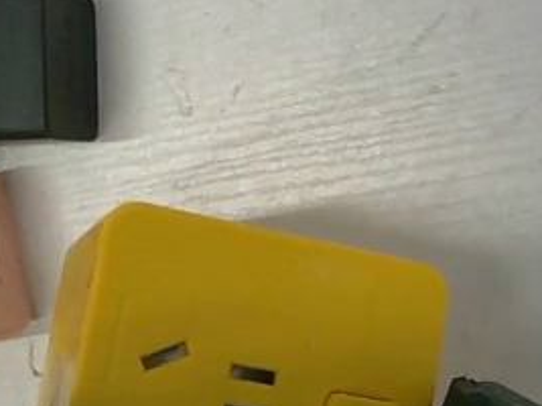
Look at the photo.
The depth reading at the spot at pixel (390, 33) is 198 millimetres.
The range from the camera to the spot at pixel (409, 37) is 197 millimetres.
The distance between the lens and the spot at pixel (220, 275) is 138 millimetres.
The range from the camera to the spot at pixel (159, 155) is 214 millimetres.
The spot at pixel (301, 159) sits 204 millimetres from the camera.
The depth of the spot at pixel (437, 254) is 196 millimetres.
